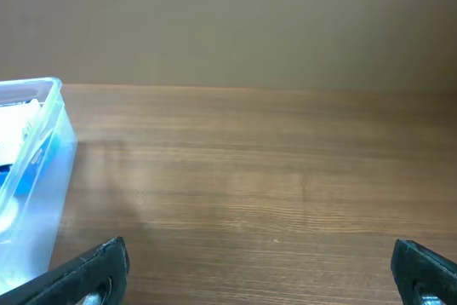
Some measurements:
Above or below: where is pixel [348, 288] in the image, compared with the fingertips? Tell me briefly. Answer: Pixel [348, 288] appears below the fingertips in the image.
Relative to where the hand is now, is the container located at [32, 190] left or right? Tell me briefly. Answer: Easy: left.
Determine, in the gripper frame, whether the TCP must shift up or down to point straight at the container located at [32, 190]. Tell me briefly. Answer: Shift down.
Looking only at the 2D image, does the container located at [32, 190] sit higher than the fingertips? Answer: Yes.
